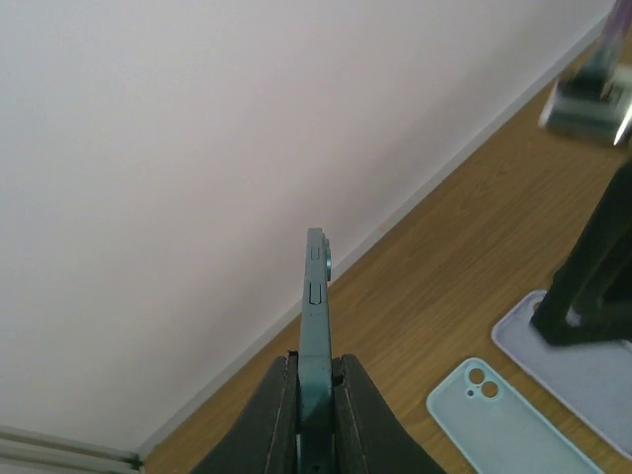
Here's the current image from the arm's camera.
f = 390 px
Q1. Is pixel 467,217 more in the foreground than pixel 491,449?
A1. no

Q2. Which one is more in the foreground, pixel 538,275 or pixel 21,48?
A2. Pixel 21,48 sits closer.

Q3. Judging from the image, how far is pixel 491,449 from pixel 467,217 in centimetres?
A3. About 27.3 cm apart.

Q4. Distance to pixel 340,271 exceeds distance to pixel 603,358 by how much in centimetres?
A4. Close to 24.6 cm.

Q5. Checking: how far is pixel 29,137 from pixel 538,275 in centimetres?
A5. Around 52.1 cm, point to point.

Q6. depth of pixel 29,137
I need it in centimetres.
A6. Somewhere near 34.6 cm.

